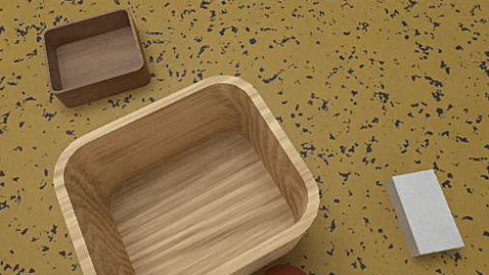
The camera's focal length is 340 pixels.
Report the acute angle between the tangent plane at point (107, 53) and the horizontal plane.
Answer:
approx. 0°
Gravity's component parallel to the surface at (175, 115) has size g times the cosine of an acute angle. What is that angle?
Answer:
approx. 0°
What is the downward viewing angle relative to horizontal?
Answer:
approx. 63°
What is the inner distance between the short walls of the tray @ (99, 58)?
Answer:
approx. 112 mm
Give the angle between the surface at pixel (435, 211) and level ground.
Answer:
approx. 0°
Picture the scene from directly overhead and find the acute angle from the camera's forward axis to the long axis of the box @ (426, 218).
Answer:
approx. 7°
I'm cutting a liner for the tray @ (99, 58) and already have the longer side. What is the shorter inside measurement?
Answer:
approx. 100 mm
